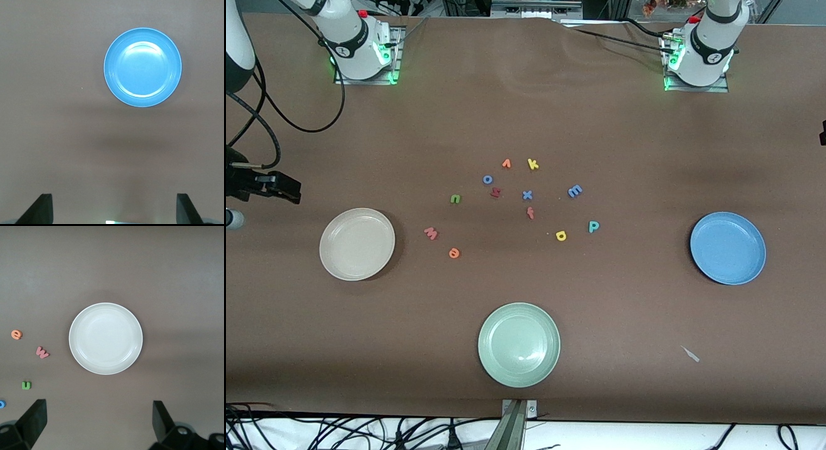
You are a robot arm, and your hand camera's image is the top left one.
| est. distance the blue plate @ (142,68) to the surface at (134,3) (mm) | 158 |
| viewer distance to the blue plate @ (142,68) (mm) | 551 |
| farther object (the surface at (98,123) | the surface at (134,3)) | surface at (98,123) |
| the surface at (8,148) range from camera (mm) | 658 |
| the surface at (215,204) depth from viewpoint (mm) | 624 |
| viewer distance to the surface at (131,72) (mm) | 556 |
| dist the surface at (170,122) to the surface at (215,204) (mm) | 310 |
